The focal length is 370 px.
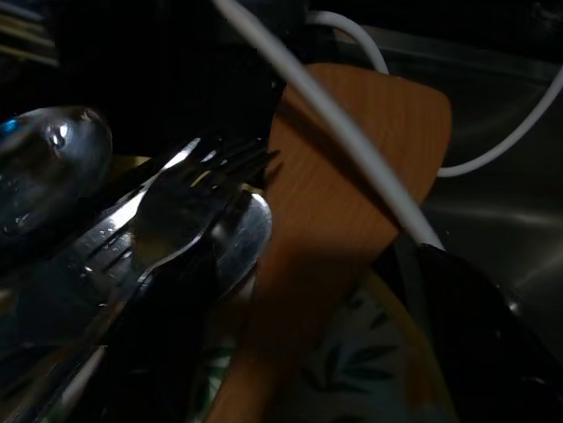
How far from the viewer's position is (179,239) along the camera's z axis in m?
0.10

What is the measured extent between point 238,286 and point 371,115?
80 mm

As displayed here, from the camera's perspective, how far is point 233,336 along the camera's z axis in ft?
0.35

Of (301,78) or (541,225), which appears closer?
(301,78)

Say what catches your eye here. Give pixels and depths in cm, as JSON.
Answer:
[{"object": "wooden spatula", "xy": [348, 189], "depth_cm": 12.5}]

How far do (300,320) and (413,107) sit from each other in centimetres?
9.1

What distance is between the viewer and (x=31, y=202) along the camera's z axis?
0.12m

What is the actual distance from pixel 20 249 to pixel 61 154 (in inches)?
1.45

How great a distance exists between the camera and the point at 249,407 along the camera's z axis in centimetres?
10.1

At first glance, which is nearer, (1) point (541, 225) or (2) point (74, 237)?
(2) point (74, 237)

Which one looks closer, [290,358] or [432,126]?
[290,358]

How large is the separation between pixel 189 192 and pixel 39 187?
0.06m

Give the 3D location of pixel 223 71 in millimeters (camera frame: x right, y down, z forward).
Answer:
(-38, -91, 242)

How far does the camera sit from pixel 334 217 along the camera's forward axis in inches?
4.84

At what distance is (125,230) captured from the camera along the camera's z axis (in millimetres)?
116

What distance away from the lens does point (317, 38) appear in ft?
0.92

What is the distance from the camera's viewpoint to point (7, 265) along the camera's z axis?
11.2 centimetres

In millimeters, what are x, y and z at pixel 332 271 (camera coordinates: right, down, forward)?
(16, 19, 117)
